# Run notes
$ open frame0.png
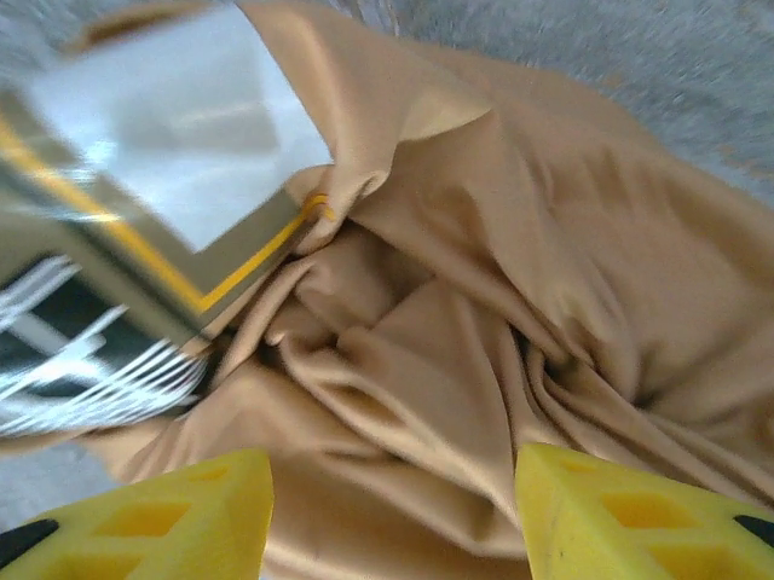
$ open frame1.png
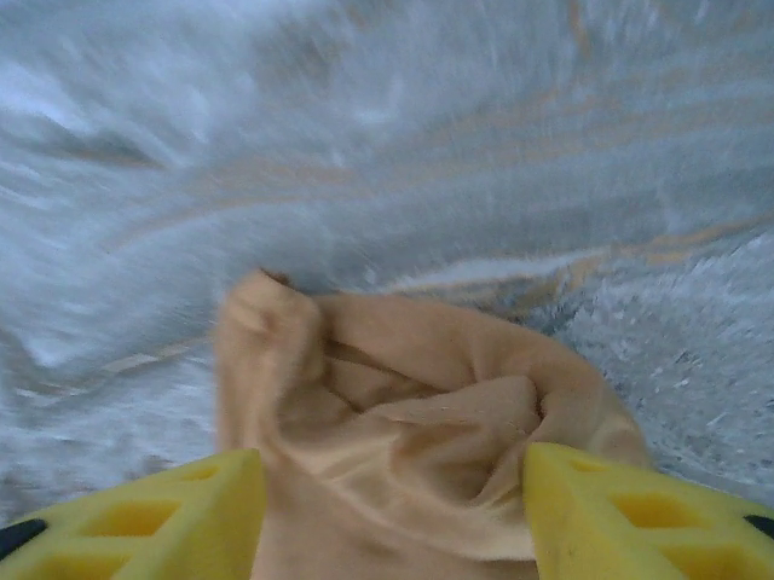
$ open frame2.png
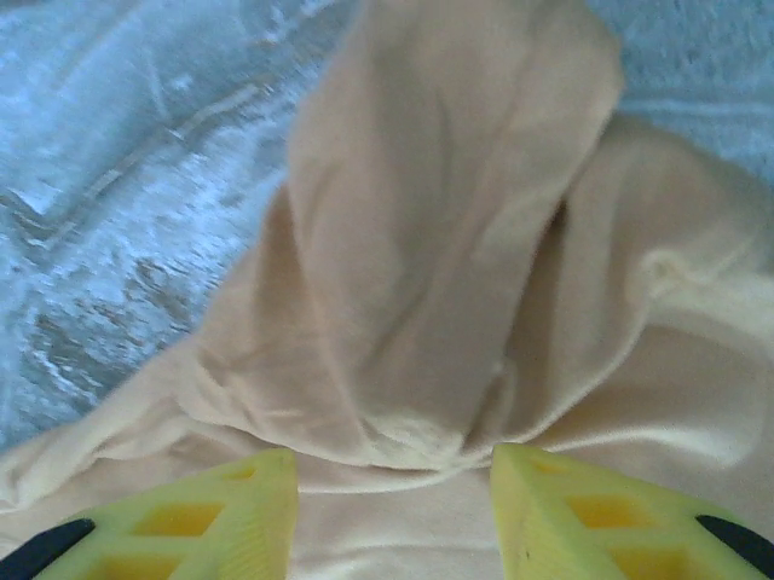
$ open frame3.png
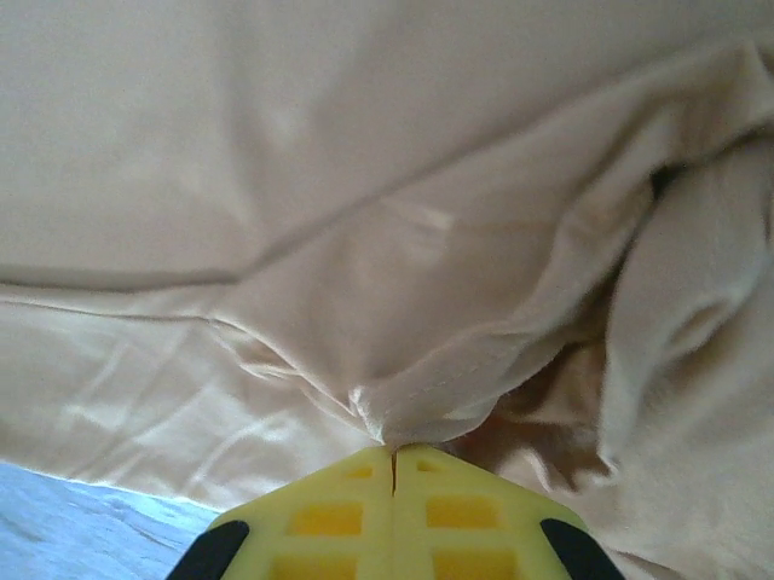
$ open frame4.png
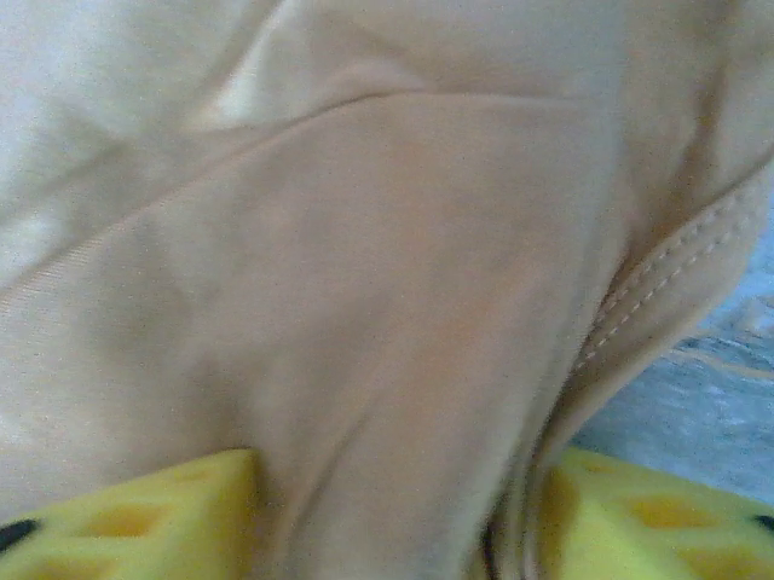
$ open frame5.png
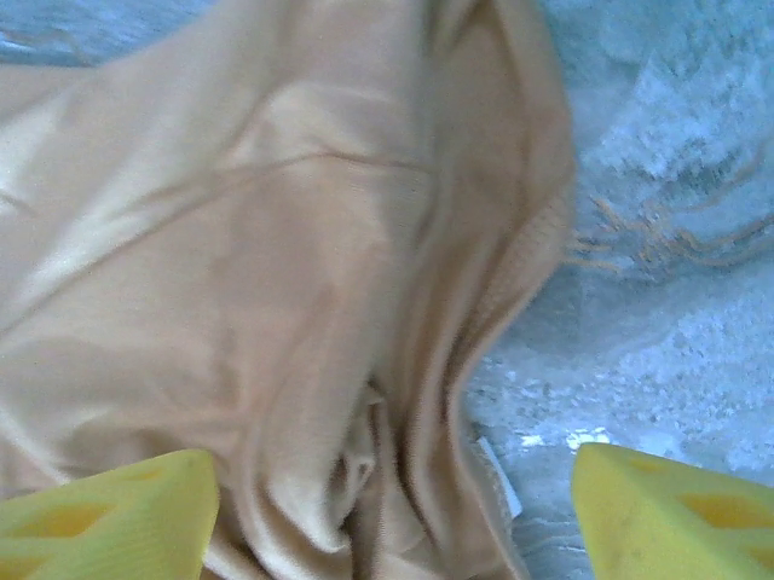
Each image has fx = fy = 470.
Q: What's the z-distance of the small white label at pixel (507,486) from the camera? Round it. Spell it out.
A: Fourteen centimetres
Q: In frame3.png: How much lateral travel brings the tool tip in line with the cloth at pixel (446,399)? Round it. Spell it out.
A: One centimetre right
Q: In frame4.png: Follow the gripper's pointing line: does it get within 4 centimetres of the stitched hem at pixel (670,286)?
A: No
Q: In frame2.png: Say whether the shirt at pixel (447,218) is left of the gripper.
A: No
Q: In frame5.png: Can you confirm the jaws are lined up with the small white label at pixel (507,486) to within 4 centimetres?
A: No
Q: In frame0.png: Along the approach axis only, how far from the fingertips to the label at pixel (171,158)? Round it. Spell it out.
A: Three centimetres
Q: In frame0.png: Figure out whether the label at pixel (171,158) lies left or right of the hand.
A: Left
